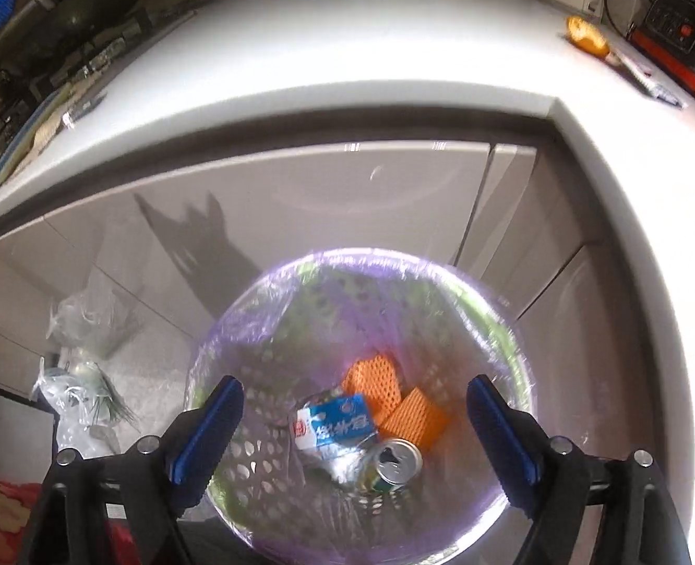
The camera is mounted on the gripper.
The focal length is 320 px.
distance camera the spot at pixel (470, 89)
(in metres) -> approx. 0.15 m
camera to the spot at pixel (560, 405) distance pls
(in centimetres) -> approx. 17 cm
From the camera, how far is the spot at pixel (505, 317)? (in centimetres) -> approx. 23 cm
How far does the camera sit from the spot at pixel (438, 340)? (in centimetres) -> approx. 28 cm
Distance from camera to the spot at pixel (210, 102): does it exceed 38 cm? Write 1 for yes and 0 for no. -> 0
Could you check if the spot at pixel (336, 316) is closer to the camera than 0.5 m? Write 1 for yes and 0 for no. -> 1
